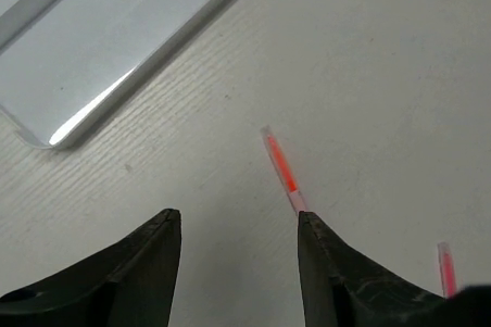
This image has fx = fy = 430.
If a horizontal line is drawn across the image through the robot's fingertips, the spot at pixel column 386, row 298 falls below it.
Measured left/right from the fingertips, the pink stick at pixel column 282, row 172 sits 2.8 centimetres to the right.
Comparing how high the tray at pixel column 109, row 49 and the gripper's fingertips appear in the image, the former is higher.
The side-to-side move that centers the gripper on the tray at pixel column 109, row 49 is 9.8 centimetres to the left.
